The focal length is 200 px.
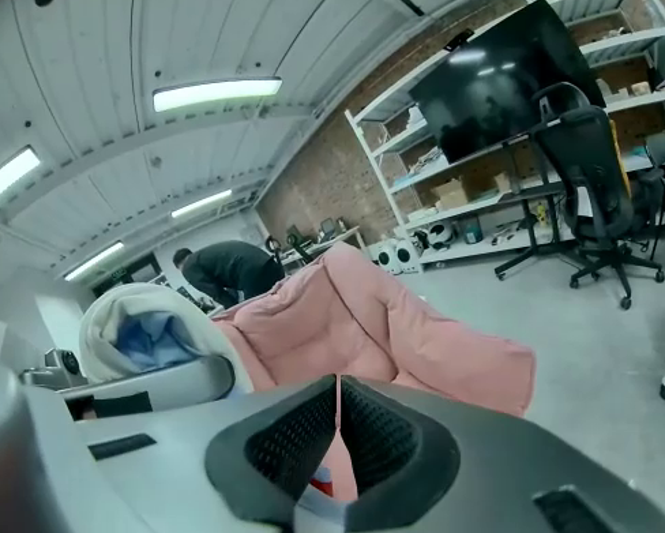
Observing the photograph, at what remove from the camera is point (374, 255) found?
285.6 centimetres

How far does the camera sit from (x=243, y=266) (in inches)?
51.22

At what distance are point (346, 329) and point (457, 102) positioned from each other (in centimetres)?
173.5

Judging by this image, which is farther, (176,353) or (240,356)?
(240,356)

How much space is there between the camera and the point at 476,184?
185.6 cm

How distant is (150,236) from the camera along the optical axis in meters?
3.59

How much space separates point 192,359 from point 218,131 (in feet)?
11.04

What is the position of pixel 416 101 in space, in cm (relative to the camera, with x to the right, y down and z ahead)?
(66.1, -135.0, 136.7)

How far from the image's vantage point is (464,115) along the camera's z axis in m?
1.18

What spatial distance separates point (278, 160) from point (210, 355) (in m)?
4.64

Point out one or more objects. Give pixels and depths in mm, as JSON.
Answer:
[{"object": "cloth", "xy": [150, 330], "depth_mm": 87}, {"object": "pink seat", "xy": [380, 322], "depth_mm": 625}]

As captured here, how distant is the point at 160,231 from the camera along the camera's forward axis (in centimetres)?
368.5

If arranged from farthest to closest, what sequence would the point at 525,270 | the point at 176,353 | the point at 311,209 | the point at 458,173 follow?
the point at 311,209
the point at 458,173
the point at 525,270
the point at 176,353

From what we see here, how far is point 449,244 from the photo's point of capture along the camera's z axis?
2084 millimetres

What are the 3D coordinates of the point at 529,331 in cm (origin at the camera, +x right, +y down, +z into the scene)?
(110.1, 35.1, 84.4)

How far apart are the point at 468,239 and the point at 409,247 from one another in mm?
650

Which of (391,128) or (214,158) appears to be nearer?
(391,128)

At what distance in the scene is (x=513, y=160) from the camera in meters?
1.16
